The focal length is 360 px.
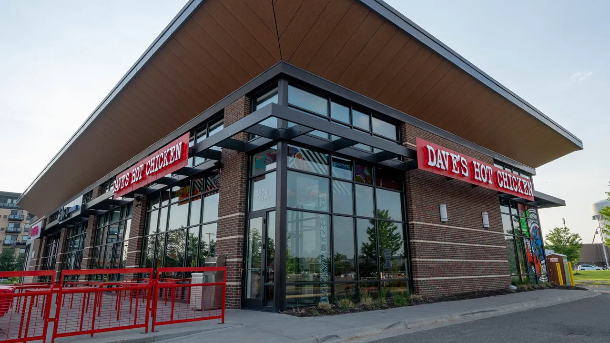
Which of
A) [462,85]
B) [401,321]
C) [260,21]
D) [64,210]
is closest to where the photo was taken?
[401,321]

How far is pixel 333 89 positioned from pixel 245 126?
353cm

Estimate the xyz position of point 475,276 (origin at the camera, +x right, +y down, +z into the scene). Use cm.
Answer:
(662, 407, 1401)

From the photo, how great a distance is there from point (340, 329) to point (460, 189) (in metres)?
10.1

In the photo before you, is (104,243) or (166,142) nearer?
(166,142)

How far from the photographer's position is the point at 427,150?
39.2 feet

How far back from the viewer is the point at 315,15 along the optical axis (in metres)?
9.37

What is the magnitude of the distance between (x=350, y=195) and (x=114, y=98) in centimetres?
1057

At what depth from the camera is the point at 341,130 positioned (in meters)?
9.65

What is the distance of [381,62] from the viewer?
1134 centimetres

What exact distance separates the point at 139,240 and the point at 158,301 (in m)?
4.74

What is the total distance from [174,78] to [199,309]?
761 cm

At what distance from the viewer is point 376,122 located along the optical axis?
1269cm

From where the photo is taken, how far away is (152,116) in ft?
48.4

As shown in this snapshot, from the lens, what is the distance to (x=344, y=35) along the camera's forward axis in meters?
10.1

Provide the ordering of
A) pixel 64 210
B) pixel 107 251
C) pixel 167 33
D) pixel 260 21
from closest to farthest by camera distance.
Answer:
pixel 260 21, pixel 167 33, pixel 107 251, pixel 64 210

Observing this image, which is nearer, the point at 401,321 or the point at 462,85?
the point at 401,321

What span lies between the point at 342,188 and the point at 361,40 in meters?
4.36

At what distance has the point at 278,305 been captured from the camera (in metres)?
8.66

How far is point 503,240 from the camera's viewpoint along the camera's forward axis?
1609cm

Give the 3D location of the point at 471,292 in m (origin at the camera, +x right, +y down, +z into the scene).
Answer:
(6.21, 4.51, 13.48)

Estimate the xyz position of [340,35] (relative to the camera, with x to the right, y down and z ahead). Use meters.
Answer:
(0.99, -3.79, 10.08)

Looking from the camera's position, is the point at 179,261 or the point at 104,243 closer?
the point at 179,261
